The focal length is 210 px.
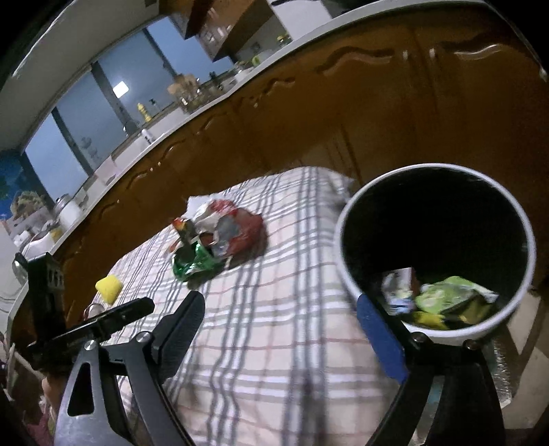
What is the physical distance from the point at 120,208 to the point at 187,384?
5.116ft

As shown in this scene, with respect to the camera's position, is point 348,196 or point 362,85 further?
point 362,85

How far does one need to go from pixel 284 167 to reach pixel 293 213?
121.1 centimetres

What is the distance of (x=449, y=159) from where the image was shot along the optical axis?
15.63 inches

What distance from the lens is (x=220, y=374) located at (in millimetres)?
159

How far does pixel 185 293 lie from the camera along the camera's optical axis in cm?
29.3

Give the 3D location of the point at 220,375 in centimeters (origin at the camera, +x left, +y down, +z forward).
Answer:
(5.4, 12.8, 15.7)

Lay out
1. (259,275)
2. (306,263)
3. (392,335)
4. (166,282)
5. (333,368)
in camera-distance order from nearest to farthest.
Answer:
(392,335)
(333,368)
(306,263)
(259,275)
(166,282)

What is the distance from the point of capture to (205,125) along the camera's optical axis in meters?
1.299

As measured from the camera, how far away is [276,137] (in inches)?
46.37

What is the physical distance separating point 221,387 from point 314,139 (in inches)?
38.19

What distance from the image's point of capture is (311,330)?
0.161m

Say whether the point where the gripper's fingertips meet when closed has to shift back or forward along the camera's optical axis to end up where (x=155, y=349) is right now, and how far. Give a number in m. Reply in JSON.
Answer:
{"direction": "back", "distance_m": 0.064}

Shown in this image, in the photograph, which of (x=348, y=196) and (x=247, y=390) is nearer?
(x=247, y=390)

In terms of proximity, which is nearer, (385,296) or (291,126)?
(385,296)

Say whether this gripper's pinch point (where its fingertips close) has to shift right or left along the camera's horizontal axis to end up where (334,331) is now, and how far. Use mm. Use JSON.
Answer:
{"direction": "right", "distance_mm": 42}

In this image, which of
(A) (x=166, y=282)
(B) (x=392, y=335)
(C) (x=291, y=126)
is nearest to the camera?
(B) (x=392, y=335)

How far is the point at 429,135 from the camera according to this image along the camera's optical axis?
407 mm

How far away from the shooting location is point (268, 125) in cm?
113.4

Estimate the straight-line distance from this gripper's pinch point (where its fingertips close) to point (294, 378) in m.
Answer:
0.075

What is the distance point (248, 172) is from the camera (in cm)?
158.3

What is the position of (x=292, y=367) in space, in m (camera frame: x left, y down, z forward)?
(-0.011, 0.105, 0.145)

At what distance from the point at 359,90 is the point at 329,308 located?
0.624 m

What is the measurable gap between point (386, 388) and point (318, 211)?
0.215 meters

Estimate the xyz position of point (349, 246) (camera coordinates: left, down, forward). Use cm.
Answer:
(-6.9, 1.1, 20.0)

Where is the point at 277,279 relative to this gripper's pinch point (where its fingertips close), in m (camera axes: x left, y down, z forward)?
(0.003, 0.011, 0.096)

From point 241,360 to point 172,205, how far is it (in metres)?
1.501
